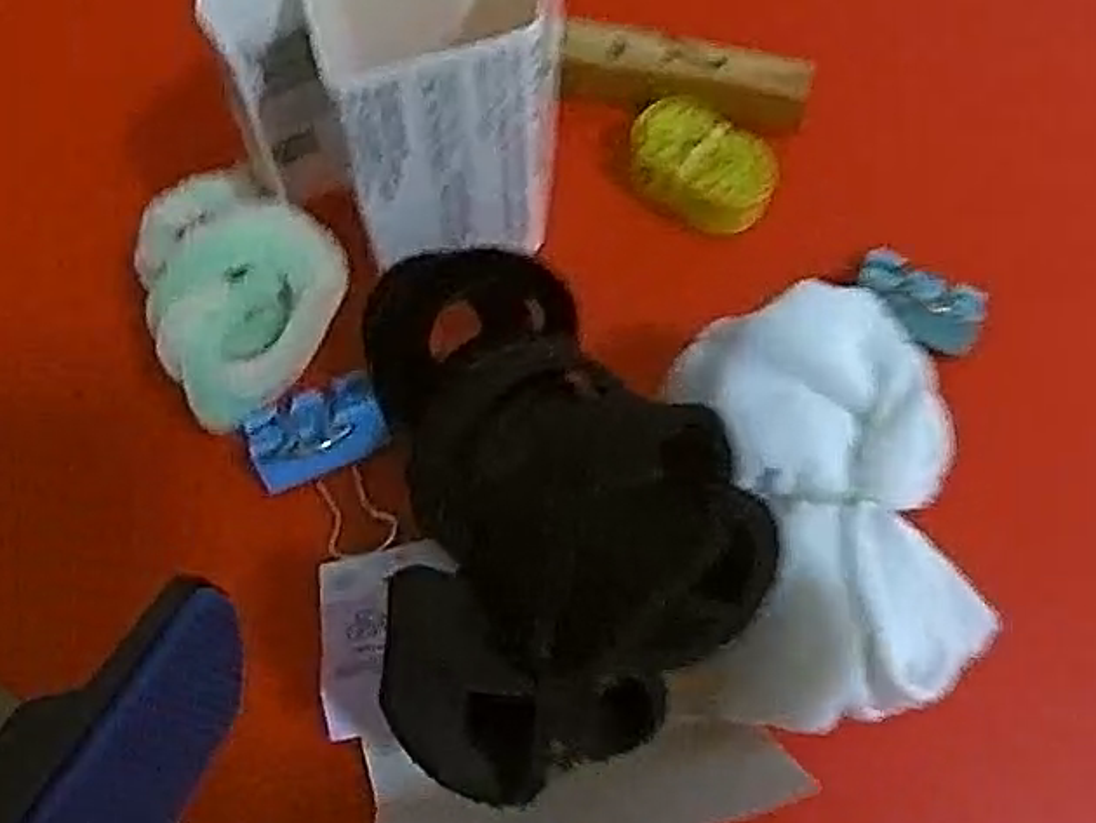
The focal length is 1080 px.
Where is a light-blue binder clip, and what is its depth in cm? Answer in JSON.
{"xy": [943, 315], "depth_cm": 20.6}
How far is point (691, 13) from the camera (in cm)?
25.2
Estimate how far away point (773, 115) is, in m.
0.229
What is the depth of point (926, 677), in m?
0.153
